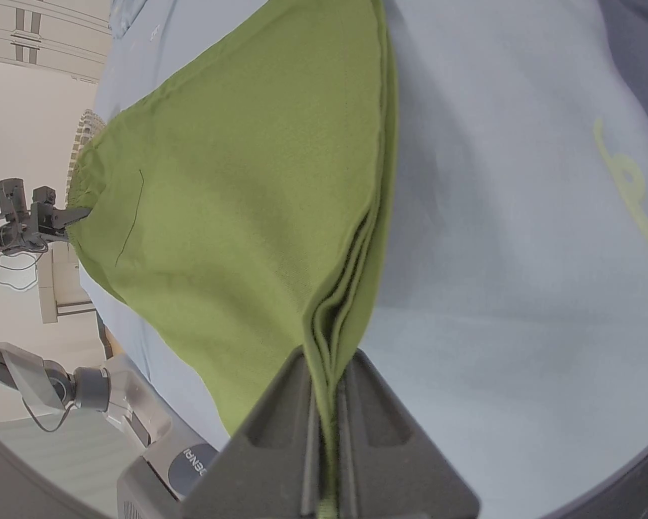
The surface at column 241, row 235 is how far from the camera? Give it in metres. It's about 0.155 metres away.
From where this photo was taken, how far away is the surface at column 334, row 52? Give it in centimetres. Depth: 11.0 centimetres.
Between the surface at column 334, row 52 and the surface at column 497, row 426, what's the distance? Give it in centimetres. Roughly 19.8 centimetres in a straight line.
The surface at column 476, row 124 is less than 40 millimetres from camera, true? nope
